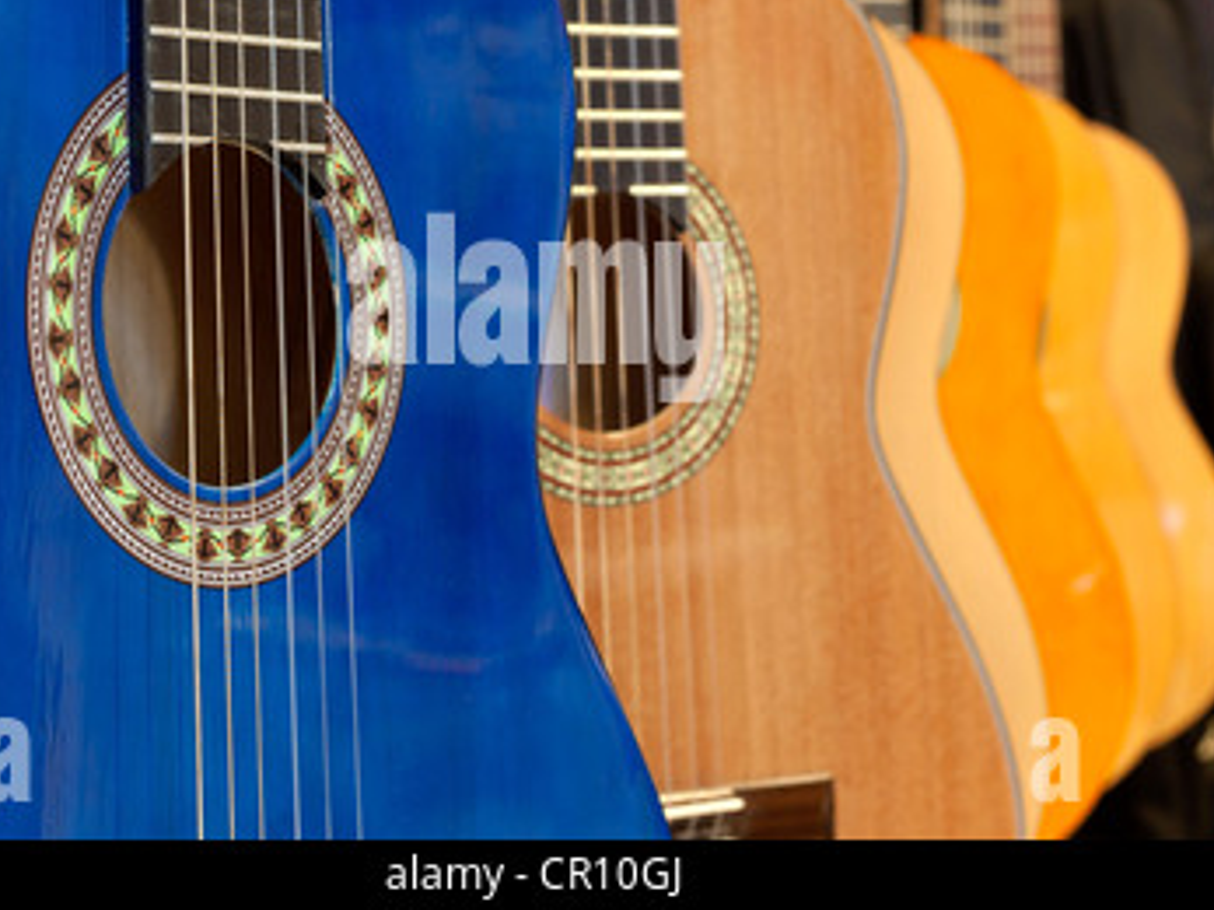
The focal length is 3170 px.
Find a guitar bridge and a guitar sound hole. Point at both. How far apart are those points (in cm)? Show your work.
Guitar bridge: at (757, 810), depth ≈ 96.2 cm
Guitar sound hole: at (225, 313), depth ≈ 85.8 cm
Gap across the image ≈ 21.3 cm
Depth gap = 96.2 - 85.8 = 10.4 cm
Straight-line distance = √(gap across the image² + depth gap²) = √(21.3² + 10.4²) = 23.7 cm
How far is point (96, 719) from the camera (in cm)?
80.7
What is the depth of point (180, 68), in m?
0.832
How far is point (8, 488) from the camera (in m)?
0.798
